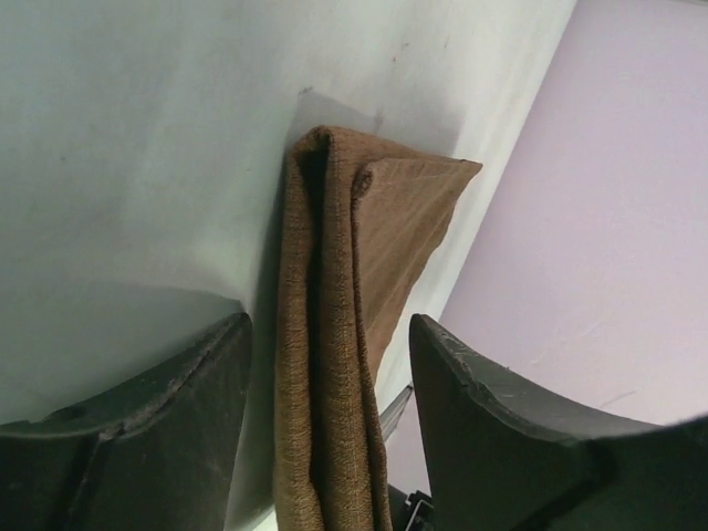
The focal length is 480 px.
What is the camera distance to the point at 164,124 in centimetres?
8.8

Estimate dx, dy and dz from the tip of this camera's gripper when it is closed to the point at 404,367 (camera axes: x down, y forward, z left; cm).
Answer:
(11.4, 46.8, -7.3)

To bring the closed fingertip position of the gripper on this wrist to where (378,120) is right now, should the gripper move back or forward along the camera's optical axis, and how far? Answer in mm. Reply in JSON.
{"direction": "forward", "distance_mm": 38}

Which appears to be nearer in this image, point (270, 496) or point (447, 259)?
point (270, 496)

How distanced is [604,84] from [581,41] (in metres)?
0.08

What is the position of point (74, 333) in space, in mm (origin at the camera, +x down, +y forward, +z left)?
(13, 88, 54)

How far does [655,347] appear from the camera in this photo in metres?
0.73

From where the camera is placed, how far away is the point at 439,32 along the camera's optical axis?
21.1 centimetres

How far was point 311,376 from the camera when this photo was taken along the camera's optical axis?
0.468ft

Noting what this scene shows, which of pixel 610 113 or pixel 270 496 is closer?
pixel 270 496

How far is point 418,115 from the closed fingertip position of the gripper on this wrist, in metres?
0.13

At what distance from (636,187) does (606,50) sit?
0.22m

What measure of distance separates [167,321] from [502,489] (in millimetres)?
83

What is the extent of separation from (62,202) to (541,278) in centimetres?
78.5

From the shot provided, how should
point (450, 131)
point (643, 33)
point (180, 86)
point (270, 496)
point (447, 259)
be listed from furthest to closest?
point (643, 33), point (447, 259), point (450, 131), point (270, 496), point (180, 86)

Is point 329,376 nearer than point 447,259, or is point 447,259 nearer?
point 329,376

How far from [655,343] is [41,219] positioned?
0.83 m

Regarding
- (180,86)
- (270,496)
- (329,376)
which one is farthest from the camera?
(270,496)

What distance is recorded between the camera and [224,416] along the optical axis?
11.8 centimetres

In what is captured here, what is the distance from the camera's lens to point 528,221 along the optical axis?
0.78 m

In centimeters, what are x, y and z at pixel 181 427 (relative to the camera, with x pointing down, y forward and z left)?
(3.0, 8.5, 3.2)

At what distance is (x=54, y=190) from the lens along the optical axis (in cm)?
7.3

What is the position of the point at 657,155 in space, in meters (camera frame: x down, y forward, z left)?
(-0.164, 0.727, -0.450)

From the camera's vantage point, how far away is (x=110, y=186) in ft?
0.27

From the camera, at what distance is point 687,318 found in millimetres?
717

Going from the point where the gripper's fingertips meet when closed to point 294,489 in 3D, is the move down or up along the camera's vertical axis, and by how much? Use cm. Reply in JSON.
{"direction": "down", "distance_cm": 5.2}

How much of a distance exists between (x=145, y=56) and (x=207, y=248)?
0.163ft
